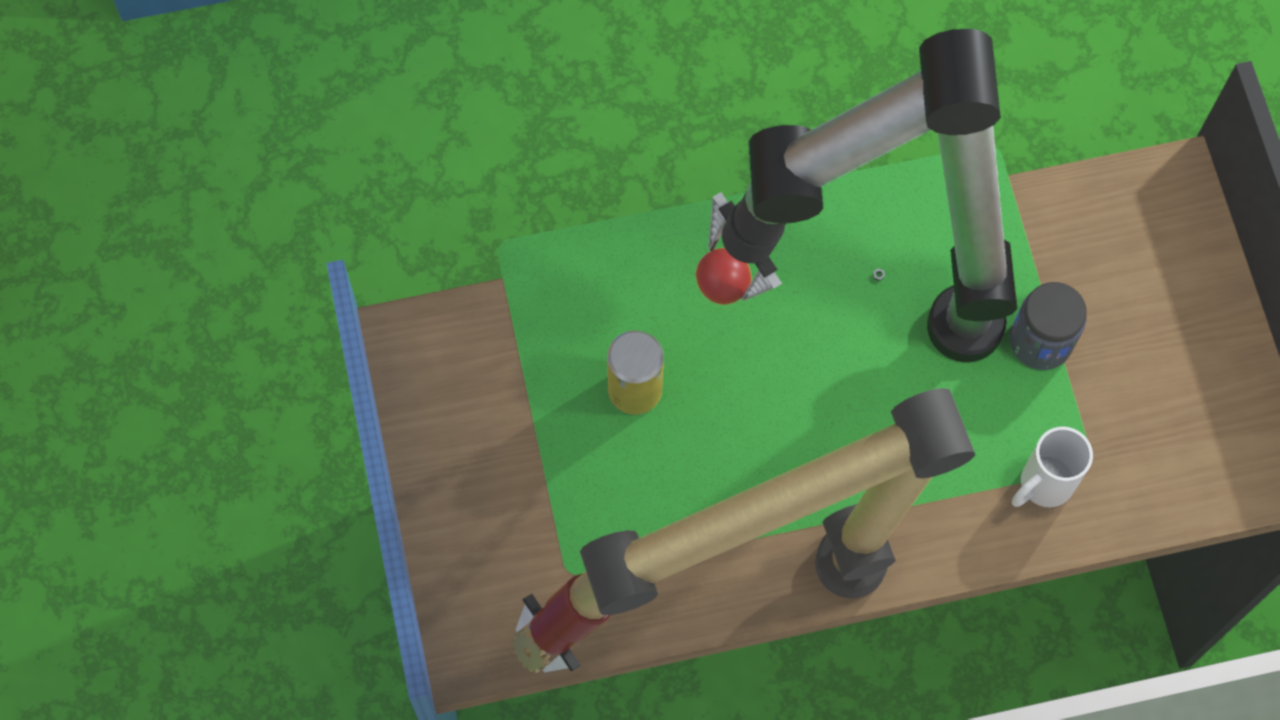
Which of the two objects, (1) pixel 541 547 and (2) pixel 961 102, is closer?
(2) pixel 961 102

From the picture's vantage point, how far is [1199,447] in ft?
9.005

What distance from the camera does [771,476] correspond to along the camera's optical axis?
2.727m

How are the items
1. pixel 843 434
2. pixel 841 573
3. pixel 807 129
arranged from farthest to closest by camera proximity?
pixel 843 434, pixel 841 573, pixel 807 129

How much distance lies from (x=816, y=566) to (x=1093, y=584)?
98.8cm

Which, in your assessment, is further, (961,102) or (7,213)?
(7,213)

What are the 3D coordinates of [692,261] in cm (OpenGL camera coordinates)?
(6.6, 12.3, -282.4)

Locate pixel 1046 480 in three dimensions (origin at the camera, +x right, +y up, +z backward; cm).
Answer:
(47.4, -14.0, -263.5)

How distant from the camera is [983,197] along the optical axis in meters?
2.364

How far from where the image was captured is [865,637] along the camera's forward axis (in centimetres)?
348.9

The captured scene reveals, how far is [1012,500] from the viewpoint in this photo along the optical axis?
8.726 feet

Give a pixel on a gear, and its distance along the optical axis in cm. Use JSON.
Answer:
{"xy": [529, 651], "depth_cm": 257.4}

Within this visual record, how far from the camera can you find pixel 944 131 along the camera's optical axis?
2181 millimetres

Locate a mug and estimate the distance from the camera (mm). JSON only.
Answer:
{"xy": [1054, 468], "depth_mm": 2729}

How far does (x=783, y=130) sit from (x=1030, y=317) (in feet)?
1.768

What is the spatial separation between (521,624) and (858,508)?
0.404 m

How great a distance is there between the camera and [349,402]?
3616 millimetres

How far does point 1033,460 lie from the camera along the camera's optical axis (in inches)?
104.13

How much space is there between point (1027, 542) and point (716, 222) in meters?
0.552
